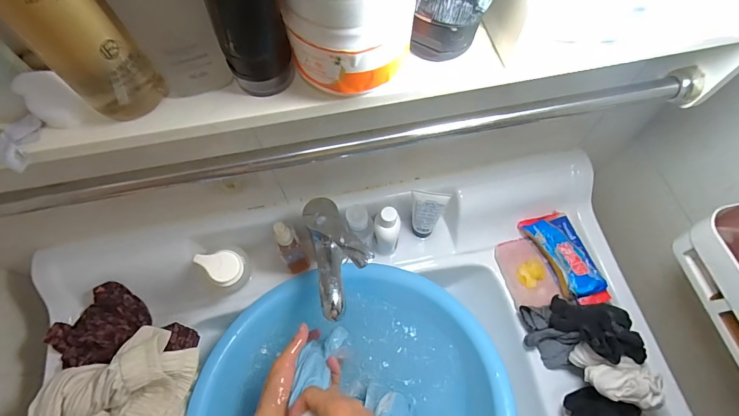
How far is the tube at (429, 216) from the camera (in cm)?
54.2
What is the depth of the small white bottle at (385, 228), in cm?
54.4
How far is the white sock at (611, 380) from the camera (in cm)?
46.0
